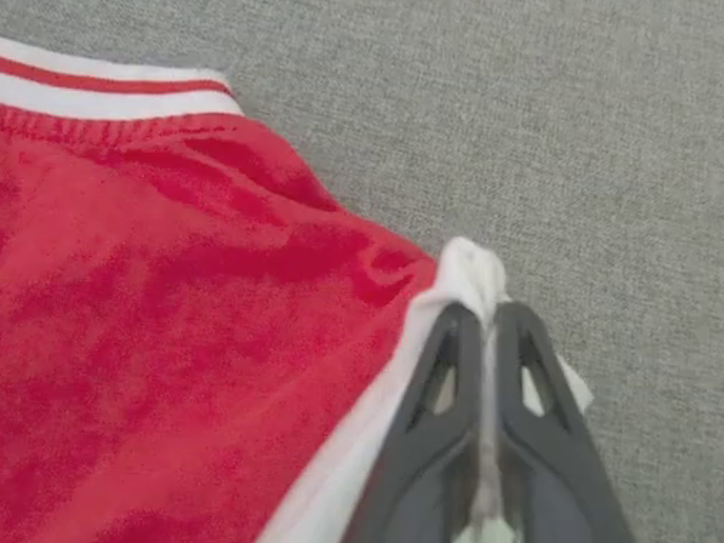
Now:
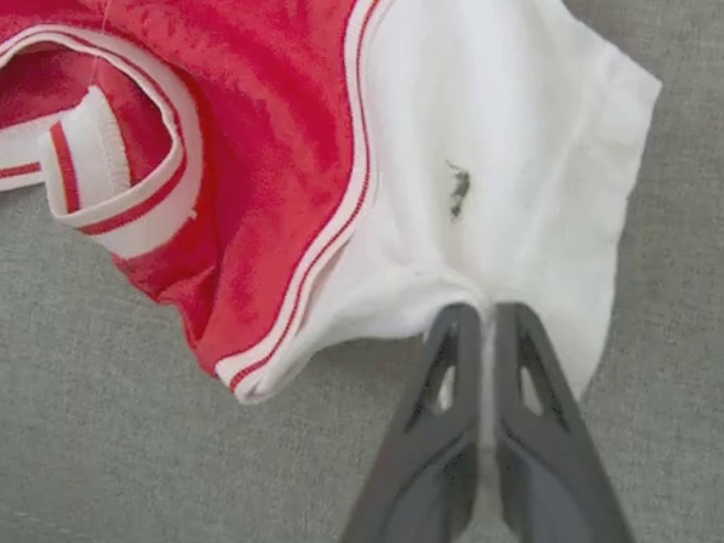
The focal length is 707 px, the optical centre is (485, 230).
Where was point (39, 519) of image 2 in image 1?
out of view
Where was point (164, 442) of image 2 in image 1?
out of view
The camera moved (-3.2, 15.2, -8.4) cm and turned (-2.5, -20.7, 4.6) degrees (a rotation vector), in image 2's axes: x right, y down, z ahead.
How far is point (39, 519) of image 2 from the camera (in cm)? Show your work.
In image 1: out of view, so can't triangulate
Estimated depth ≈ 21.7 cm
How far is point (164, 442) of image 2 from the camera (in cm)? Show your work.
In image 1: out of view, so can't triangulate
Estimated depth ≈ 21.4 cm
